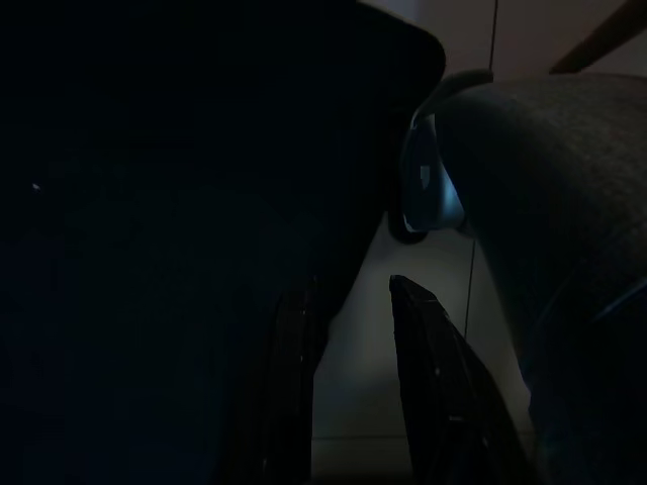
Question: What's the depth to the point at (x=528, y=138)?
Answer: Estimated at 132 millimeters.

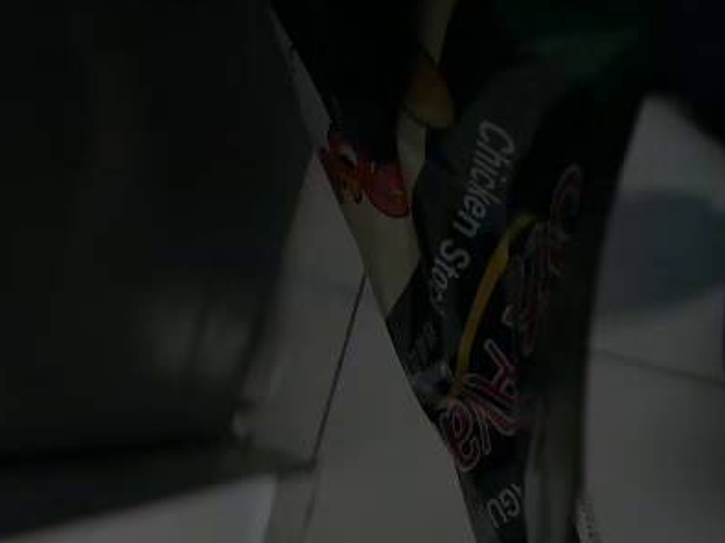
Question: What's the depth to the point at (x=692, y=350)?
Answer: Estimated at 557 millimeters.

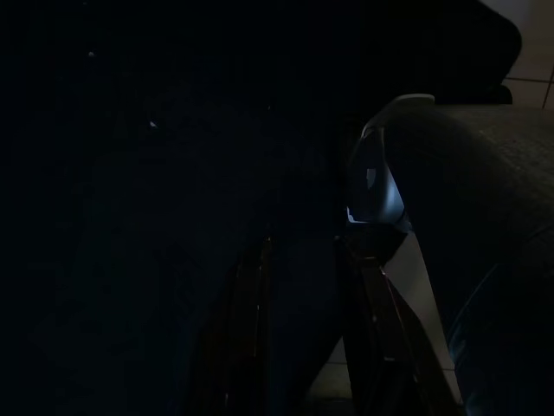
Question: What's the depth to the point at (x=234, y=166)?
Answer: Estimated at 592 millimeters.

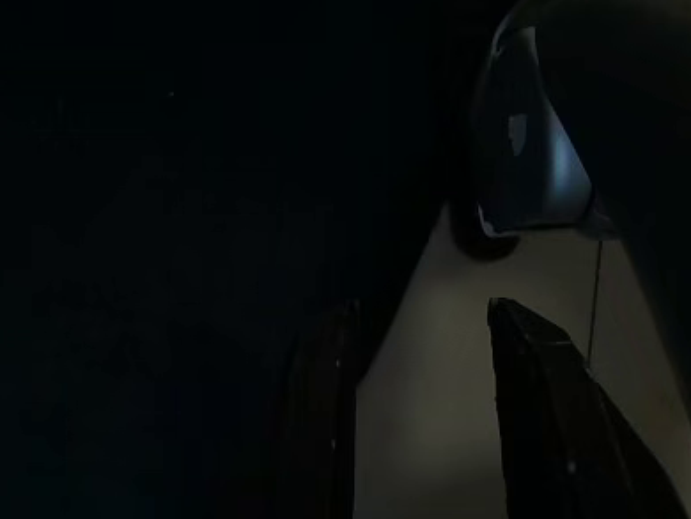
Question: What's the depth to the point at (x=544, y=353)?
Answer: Estimated at 88 millimeters.

